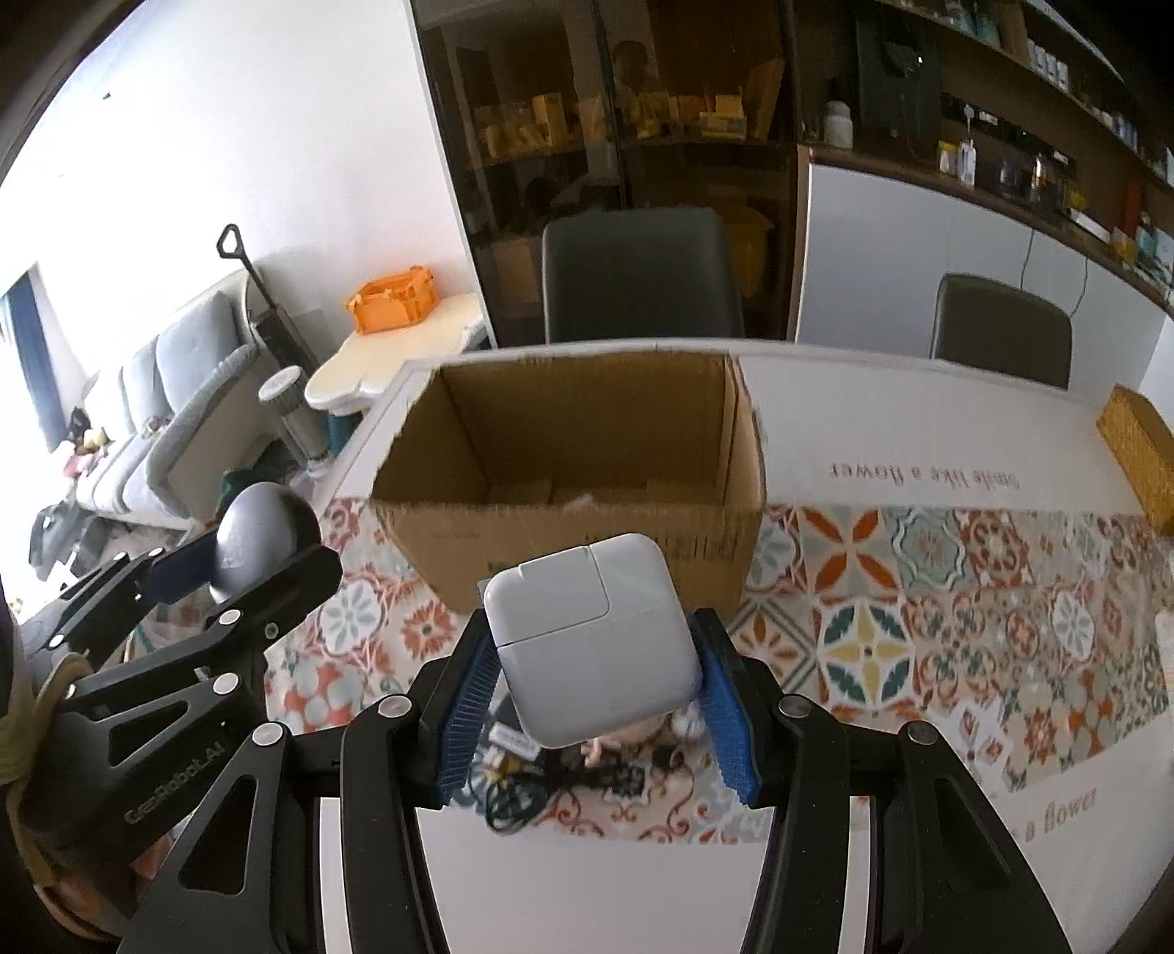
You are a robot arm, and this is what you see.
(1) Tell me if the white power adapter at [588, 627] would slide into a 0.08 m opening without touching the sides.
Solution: yes
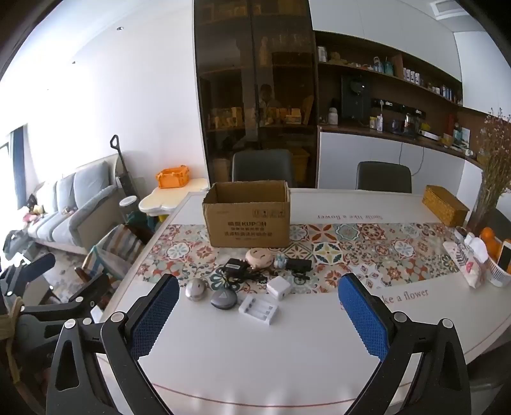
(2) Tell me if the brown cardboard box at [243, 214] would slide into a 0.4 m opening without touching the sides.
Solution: yes
